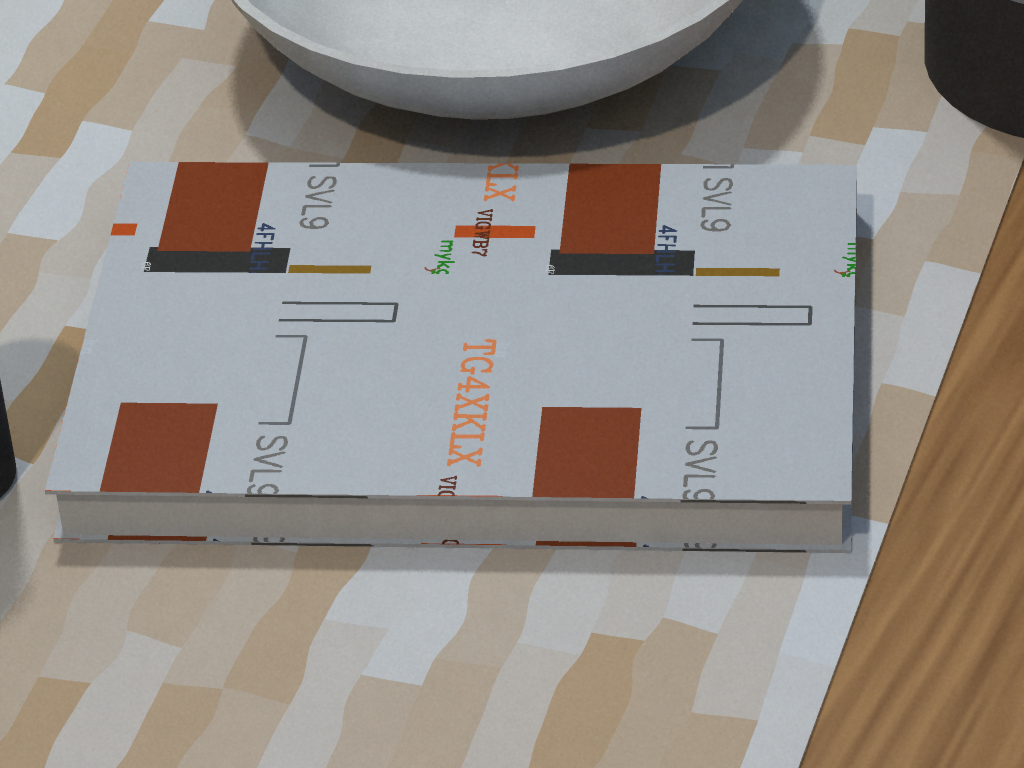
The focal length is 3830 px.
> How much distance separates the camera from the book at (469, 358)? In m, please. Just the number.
0.871
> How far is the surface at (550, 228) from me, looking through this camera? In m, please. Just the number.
0.906
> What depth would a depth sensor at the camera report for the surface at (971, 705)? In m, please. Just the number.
0.801
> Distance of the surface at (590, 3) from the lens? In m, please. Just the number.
0.997
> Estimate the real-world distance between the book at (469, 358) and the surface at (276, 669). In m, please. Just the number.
0.094
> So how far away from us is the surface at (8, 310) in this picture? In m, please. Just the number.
0.918
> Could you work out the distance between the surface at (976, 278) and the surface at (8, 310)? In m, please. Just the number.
0.231
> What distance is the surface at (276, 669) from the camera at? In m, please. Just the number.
0.819
